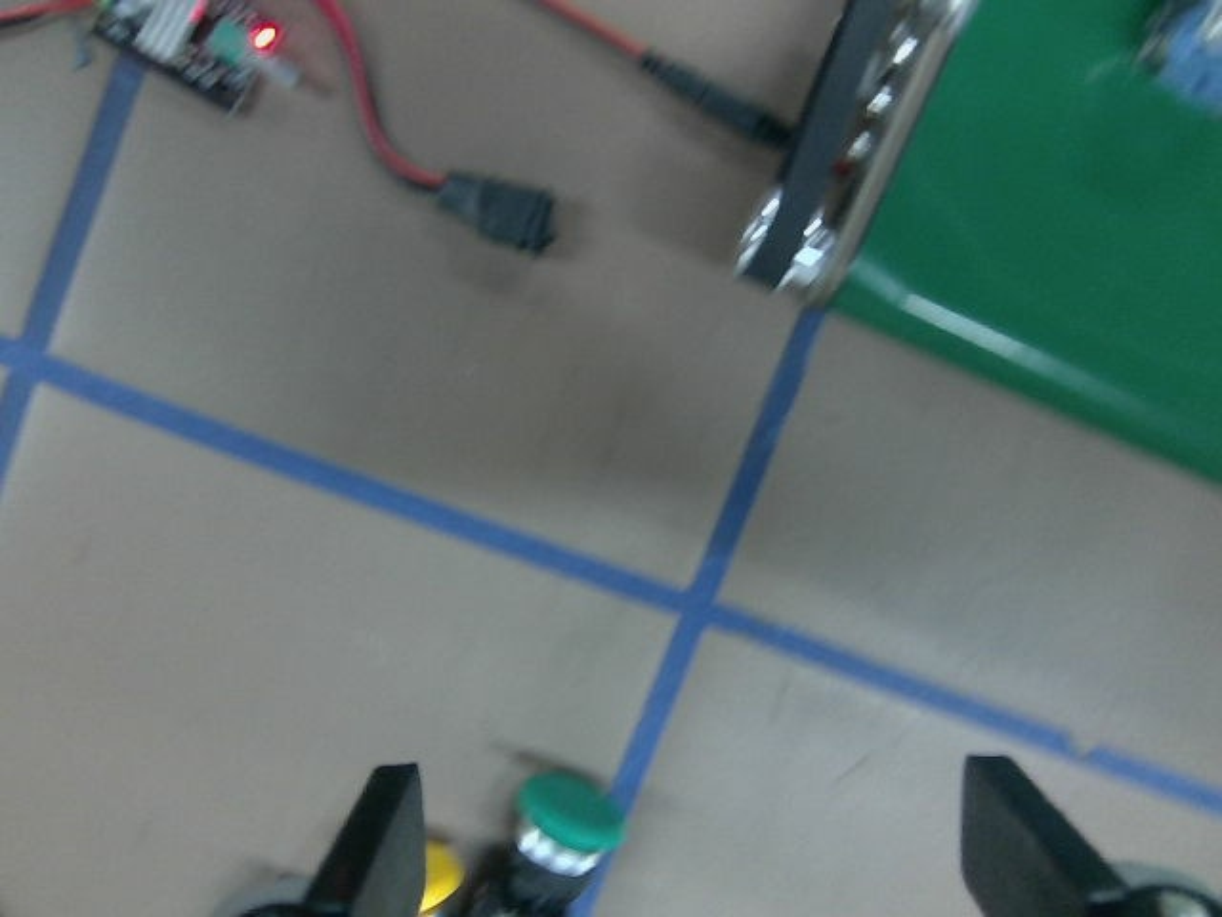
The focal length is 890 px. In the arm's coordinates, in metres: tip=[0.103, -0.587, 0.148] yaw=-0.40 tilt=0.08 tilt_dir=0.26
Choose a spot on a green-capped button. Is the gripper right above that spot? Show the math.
Green-capped button: at (569, 810)
Going straight down, the gripper lands at: (626, 597)
Error right in the image ≈ -0.023 m
Error up in the image ≈ -0.065 m
Image right, in the arm's axes = (cos(yaw), sin(yaw)) = (cos(-0.40), sin(-0.40)) = (0.921, -0.389)
Image up, in the arm's axes = (-sin(yaw), cos(yaw)) = (0.389, 0.921)
Move = error right × image right + error up × image up = -0.023 × (0.921, -0.389) + (-0.065) × (0.389, 0.921) = (-0.046, -0.051) m
Goal = tip + move = (0.103, -0.587) + (-0.046, -0.051) = (0.057, -0.638) m
Distance to move = √((-0.046)² + (-0.051)²) = 0.069 m
Lined up (within 0.02 m)? 0.069 ≥ 0.02, so no
